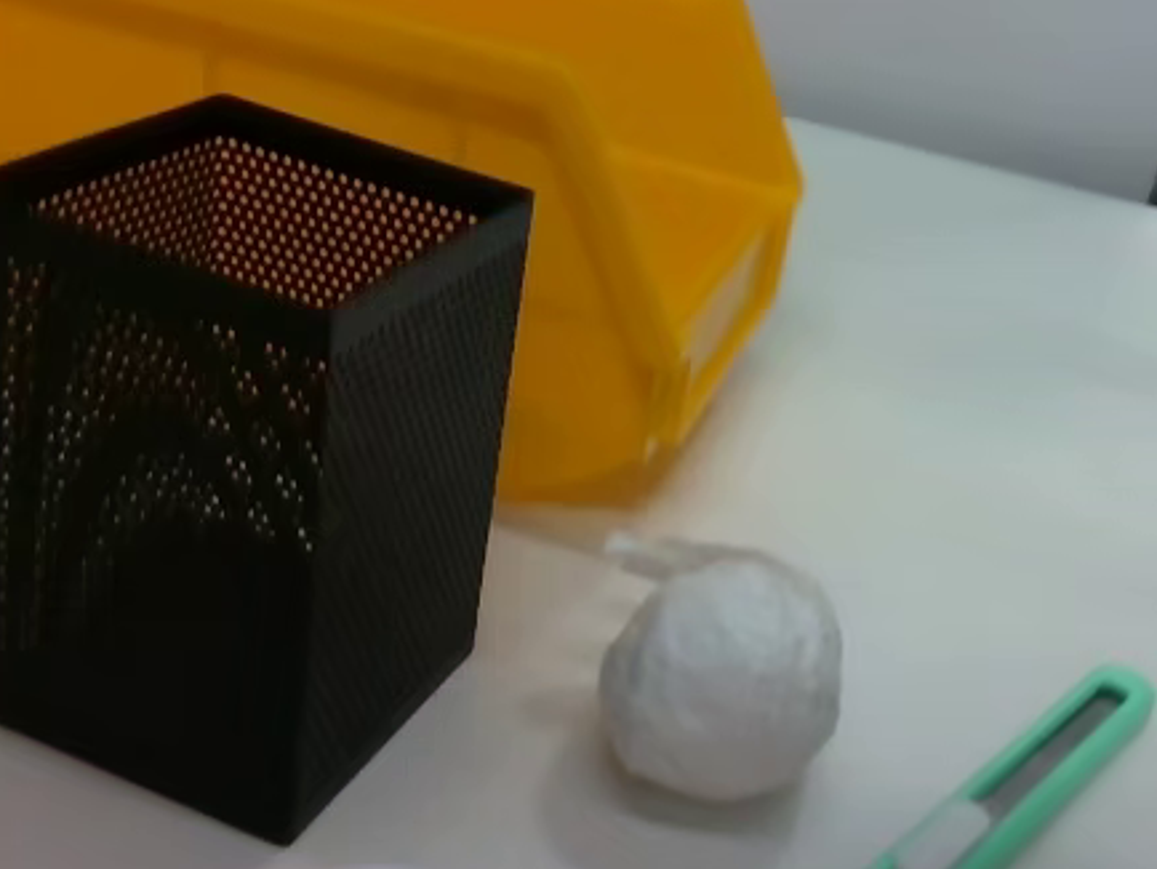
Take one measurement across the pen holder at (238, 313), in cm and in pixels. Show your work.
Real size: about 13.1 cm
Opposite edges: (165, 794), (257, 107)
Apparent size = sqrt((257 - 165)^2 + (794 - 107)^2) = 693 px
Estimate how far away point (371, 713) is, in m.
0.311
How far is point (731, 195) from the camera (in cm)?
47.9
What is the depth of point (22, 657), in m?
0.299
